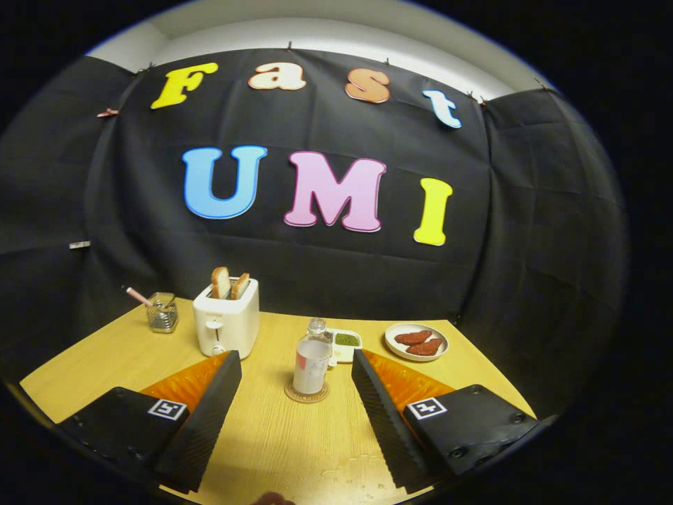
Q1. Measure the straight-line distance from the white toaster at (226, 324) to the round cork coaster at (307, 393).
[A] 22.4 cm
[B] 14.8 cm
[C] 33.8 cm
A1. A

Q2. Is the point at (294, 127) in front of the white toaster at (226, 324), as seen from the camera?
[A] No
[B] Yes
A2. A

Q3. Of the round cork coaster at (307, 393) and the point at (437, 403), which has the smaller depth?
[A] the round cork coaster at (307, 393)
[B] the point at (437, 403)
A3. B

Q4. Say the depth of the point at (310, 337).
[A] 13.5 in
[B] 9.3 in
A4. A

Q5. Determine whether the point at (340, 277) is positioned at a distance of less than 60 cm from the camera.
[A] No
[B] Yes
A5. A

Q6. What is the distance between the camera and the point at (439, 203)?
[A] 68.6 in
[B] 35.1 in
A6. B

